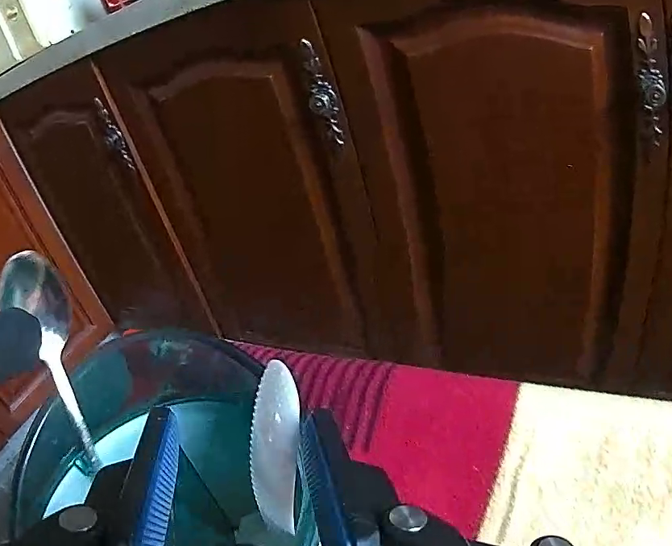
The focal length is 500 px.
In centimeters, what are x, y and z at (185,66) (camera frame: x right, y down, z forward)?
(-20.1, -29.7, 64.0)

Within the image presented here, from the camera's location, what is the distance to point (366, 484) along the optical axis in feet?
0.30

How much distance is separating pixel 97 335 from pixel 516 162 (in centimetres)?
107.1

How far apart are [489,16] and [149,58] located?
0.48 m

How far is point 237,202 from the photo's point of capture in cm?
77.4

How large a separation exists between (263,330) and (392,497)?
890 millimetres

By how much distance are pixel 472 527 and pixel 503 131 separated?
1.485 feet

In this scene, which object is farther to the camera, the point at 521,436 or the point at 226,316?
the point at 226,316

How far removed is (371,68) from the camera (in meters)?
0.55

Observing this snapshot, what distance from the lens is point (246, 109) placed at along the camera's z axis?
0.66 meters

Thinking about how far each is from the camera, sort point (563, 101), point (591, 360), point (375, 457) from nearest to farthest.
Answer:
point (375, 457), point (563, 101), point (591, 360)

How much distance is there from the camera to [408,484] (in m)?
0.23

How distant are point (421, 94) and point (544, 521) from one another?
0.48 meters

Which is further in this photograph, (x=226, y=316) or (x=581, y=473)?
(x=226, y=316)

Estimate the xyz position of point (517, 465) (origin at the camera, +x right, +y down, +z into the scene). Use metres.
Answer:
(0.088, 0.086, 0.210)

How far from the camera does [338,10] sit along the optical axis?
0.52 metres

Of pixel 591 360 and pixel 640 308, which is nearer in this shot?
pixel 640 308

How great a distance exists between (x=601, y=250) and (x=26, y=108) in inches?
40.35

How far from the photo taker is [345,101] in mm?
595

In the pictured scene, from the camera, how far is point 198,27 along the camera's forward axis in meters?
0.59

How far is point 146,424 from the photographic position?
10.6cm

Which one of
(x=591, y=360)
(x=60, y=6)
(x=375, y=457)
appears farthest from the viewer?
(x=60, y=6)

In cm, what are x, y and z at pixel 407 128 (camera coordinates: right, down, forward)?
(9.1, -17.4, 58.6)
